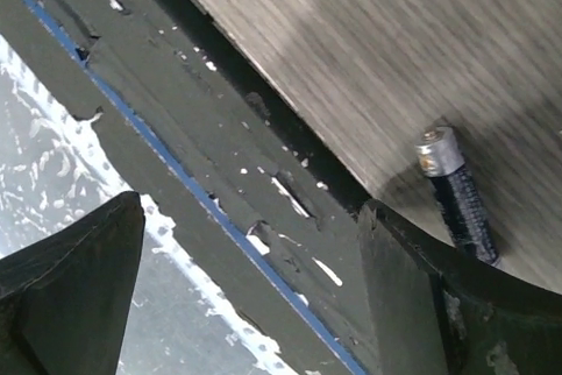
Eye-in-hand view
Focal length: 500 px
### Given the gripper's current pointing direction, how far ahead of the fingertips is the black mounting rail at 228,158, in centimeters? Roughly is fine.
4

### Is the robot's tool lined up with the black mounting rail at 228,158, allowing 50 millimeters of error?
Yes

